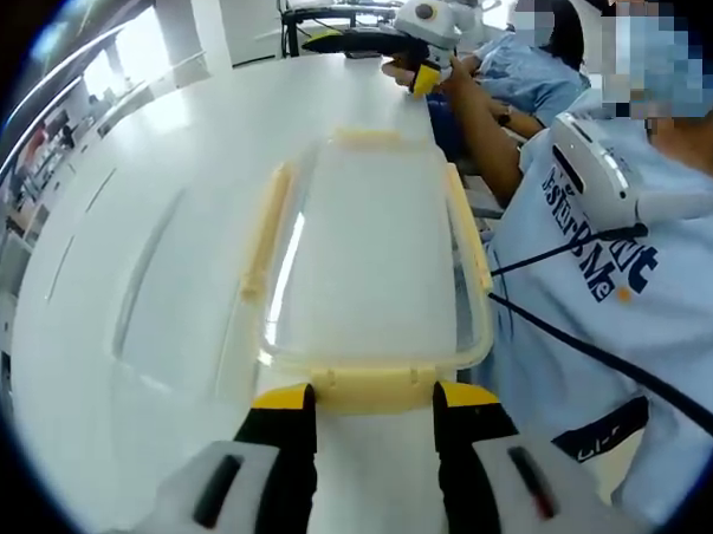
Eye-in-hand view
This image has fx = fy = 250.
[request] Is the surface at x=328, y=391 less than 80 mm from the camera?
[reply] no
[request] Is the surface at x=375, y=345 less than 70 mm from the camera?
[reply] no
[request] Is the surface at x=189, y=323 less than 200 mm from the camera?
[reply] yes
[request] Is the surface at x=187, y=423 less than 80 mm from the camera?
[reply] no
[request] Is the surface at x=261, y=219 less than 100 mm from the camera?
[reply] no
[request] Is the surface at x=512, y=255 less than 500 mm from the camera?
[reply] yes
